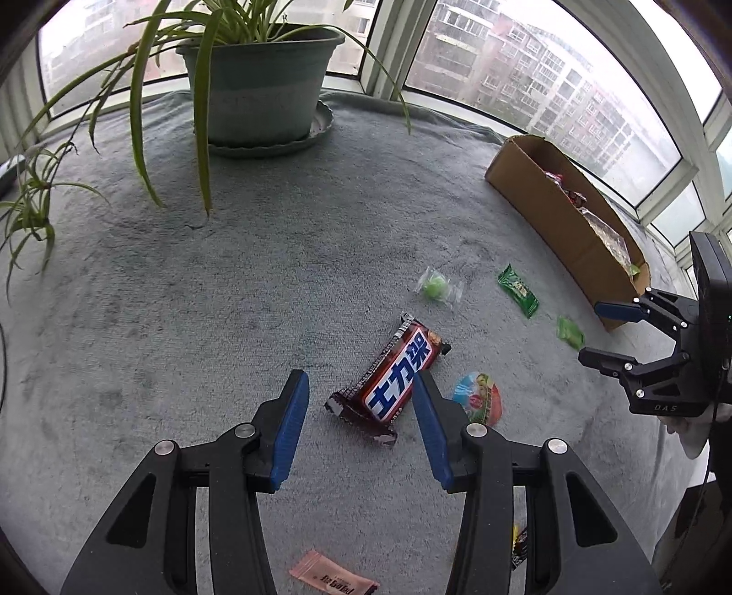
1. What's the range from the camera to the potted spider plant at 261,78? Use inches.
Estimated at 5.9 inches.
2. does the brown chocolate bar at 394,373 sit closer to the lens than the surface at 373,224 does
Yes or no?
Yes.
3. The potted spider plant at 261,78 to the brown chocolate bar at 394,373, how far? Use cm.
My estimate is 22.4 centimetres.
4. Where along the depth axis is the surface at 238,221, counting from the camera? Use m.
0.187 metres from the camera.
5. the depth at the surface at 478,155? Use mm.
Approximately 323 millimetres.
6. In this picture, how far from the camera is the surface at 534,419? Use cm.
Approximately 16.9 centimetres.
